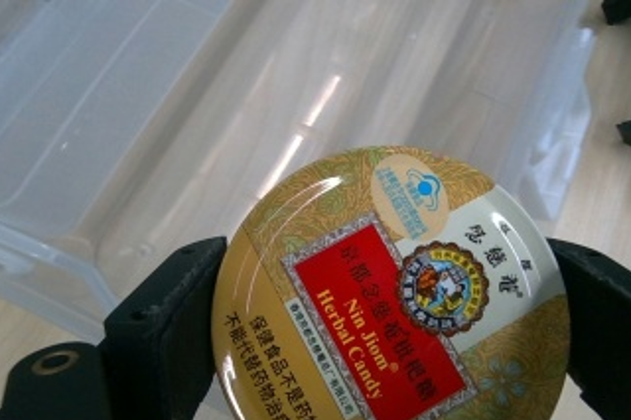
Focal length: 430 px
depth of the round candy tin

From the viewpoint of this photo, the round candy tin is 7.8 centimeters away.

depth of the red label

From the viewpoint of this photo, the red label is 7.7 centimeters away.

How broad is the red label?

Measured across, the red label comes to 1.4 centimeters.

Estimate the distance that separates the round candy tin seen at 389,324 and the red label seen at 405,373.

The Euclidean distance from the round candy tin seen at 389,324 to the red label seen at 405,373 measures 0.9 centimeters.

